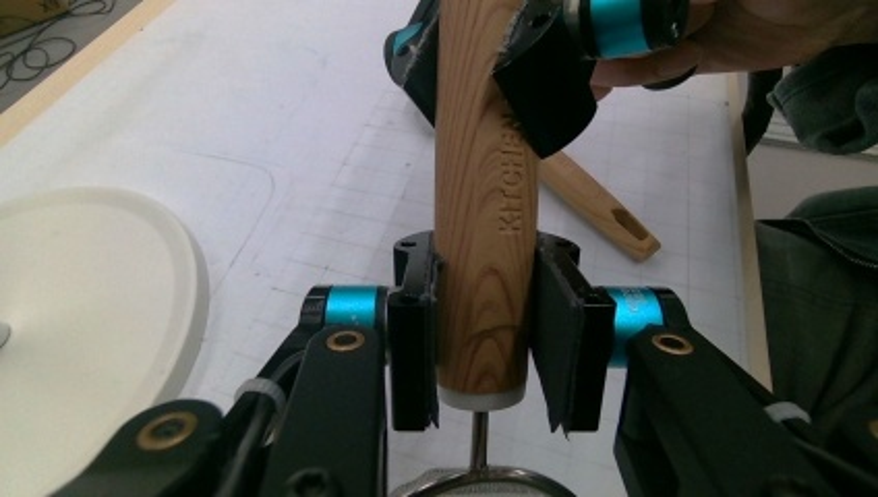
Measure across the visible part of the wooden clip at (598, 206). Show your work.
Actual size ≈ 1.9 cm
Endpoints: (585, 221), (609, 194)
Apparent size = √((609 - 585)² + (221 - 194)²) = 36 px
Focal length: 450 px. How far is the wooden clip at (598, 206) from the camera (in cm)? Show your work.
Depth = focal length × actual size / apparent size = 450 × 1.9 / 36 = 23.8 cm
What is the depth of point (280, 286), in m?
0.248
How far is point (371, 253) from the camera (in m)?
0.256
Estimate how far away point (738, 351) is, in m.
0.213
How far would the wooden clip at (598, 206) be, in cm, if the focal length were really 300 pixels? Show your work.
Depth = focal length × actual size / apparent size = 300 × 1.9 / 36 = 15.8 cm
